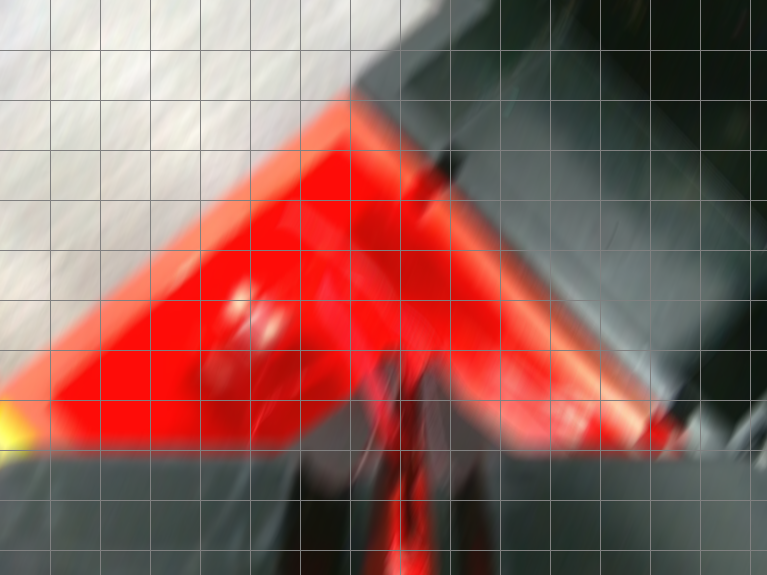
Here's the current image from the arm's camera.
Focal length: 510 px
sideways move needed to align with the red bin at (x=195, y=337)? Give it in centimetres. Probably 7.3 cm left.
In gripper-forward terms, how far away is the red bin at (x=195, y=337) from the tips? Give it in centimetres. 2.1 cm ahead.
